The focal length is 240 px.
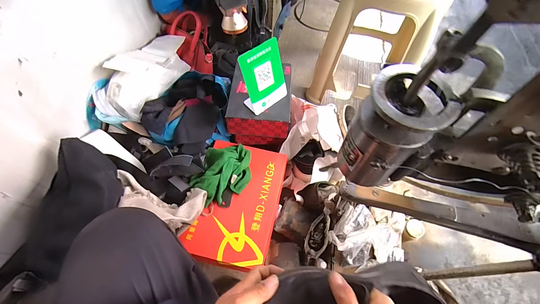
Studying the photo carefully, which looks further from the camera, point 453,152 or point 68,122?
point 68,122

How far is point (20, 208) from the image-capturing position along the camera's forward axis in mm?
529

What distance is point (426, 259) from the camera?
69.0 cm

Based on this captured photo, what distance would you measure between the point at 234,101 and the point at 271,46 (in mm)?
166

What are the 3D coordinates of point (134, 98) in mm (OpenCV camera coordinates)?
(-362, -144, 652)

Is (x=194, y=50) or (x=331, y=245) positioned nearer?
(x=331, y=245)

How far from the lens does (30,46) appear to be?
19.20 inches

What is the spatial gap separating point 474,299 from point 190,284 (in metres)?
0.744

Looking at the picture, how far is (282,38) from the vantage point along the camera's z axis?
1068 millimetres

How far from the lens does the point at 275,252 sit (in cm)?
66.4

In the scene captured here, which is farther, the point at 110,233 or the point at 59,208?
the point at 59,208

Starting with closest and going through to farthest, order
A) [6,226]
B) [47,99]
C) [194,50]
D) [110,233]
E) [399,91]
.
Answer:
[399,91] → [110,233] → [6,226] → [47,99] → [194,50]

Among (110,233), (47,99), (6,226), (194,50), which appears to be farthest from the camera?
(194,50)

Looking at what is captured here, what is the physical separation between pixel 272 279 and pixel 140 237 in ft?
0.610

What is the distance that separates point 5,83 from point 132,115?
233 millimetres

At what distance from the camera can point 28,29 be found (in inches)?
18.13

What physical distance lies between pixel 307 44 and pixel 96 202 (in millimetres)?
984

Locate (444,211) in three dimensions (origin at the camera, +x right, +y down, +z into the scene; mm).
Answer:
(222, 76, 310)

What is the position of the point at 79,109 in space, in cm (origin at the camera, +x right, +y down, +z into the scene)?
(-49.7, -11.1, 63.6)

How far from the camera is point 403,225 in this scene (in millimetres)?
641

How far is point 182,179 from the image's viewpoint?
0.639 m

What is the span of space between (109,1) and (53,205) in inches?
20.17

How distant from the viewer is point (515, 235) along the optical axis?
11.77 inches
